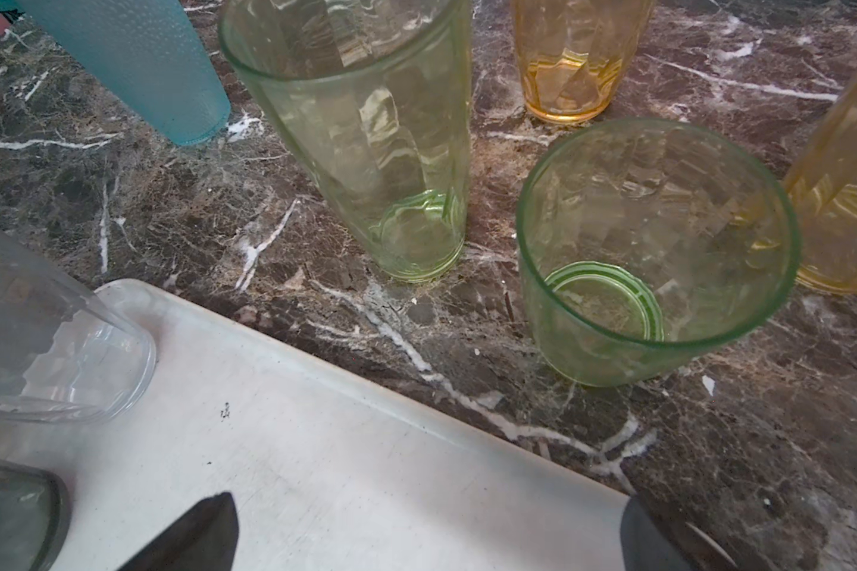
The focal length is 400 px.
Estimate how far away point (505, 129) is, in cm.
27.7
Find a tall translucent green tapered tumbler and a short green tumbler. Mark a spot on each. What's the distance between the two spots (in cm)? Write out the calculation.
Tall translucent green tapered tumbler: at (325, 2), depth ≈ 16.0 cm
Short green tumbler: at (690, 254), depth ≈ 17.0 cm
Offset across the image ≈ 17.9 cm
Depth offset = 17.0 - 16.0 = 1.0 cm
Distance = √(offset across the image² + depth offset²) = √(17.9² + 1.0²) = 17.9 cm
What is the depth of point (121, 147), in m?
0.337
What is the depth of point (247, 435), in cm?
21.5
